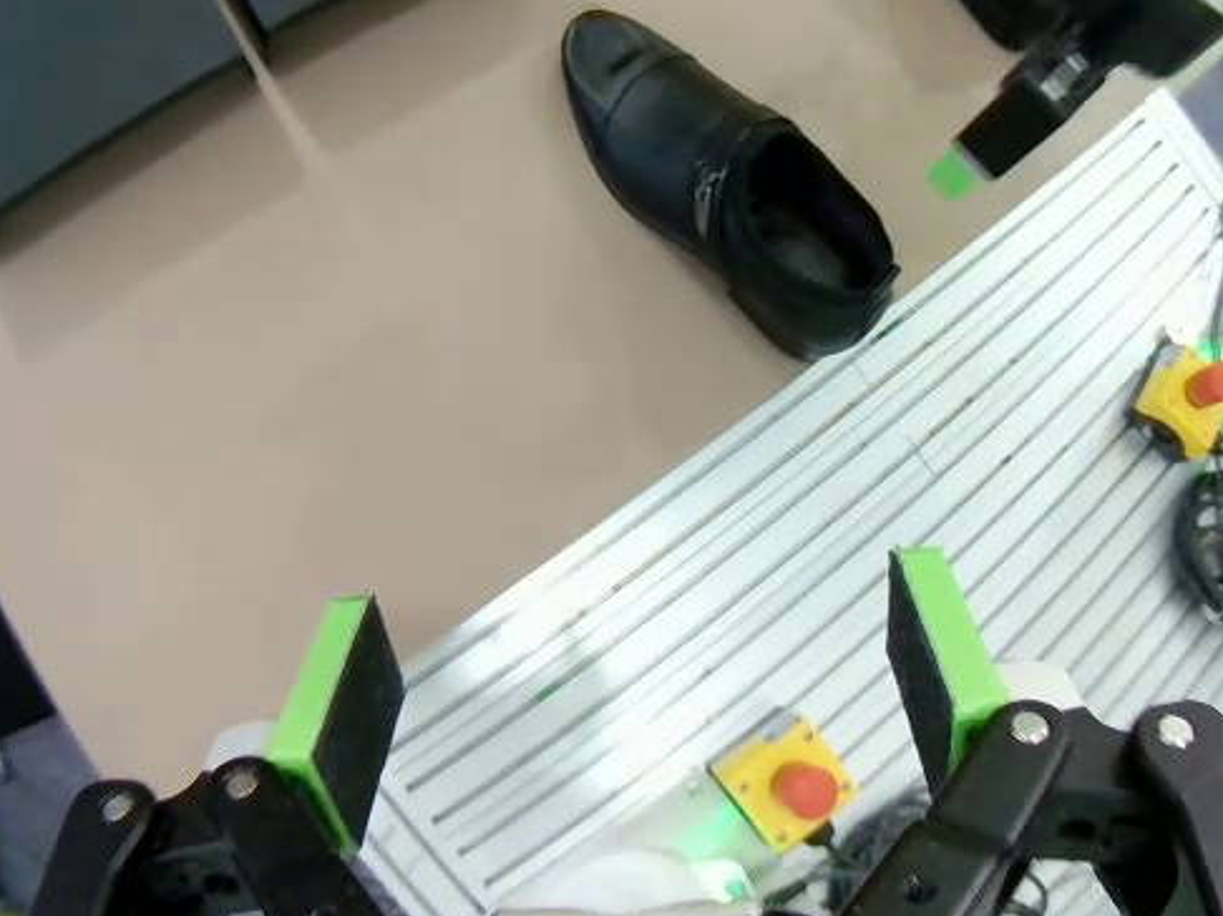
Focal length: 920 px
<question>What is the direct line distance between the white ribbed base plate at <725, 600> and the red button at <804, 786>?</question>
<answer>~16 cm</answer>
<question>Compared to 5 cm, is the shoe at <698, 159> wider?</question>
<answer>yep</answer>
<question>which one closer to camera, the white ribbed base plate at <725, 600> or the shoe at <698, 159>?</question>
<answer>the shoe</answer>
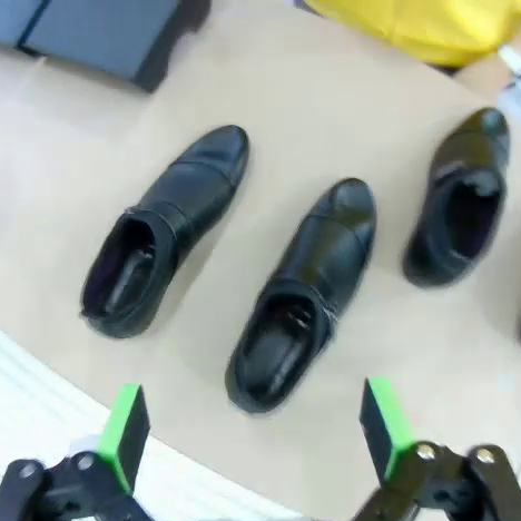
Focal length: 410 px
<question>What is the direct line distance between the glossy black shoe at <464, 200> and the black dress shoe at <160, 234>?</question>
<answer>~31 cm</answer>
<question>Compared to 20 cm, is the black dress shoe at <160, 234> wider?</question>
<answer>nope</answer>
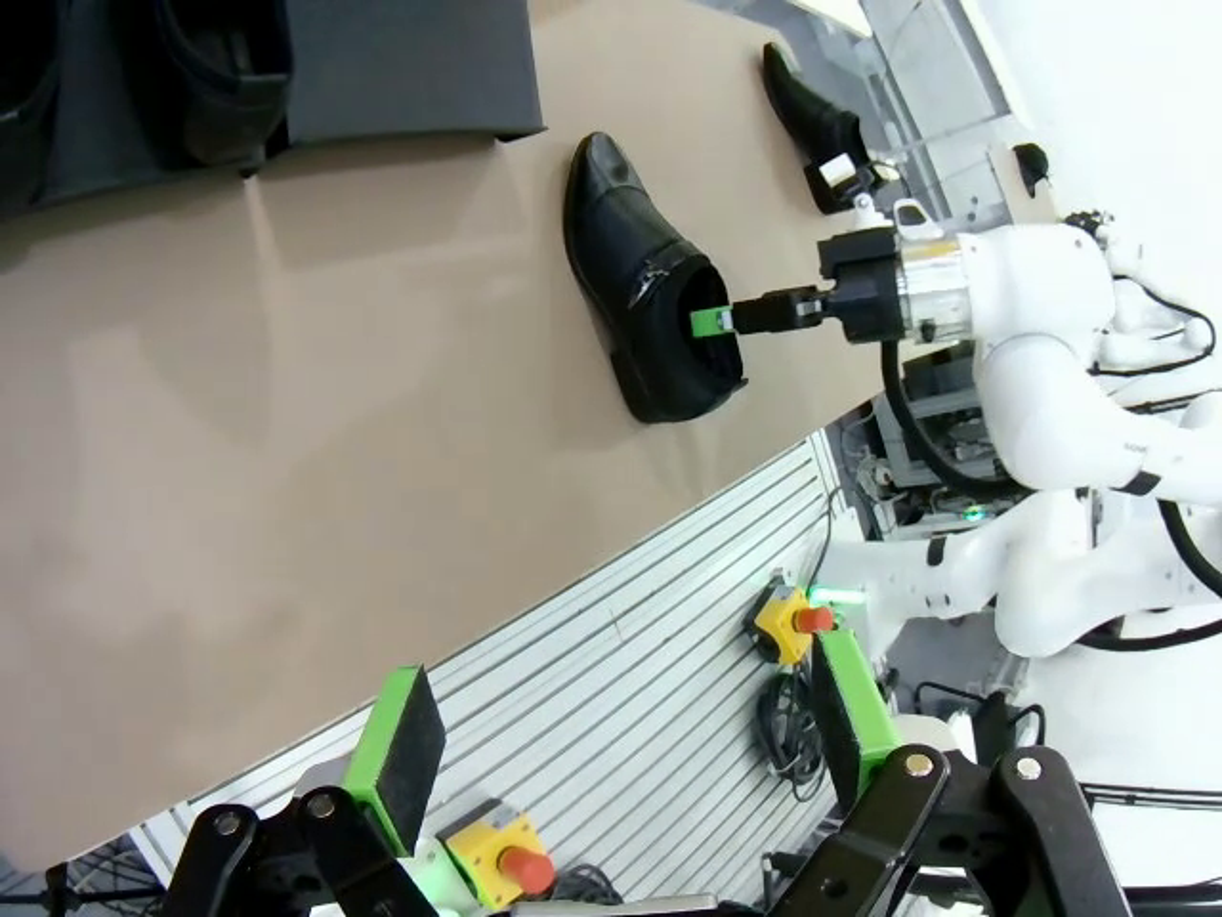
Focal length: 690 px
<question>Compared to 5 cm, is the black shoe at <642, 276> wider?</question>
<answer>yep</answer>
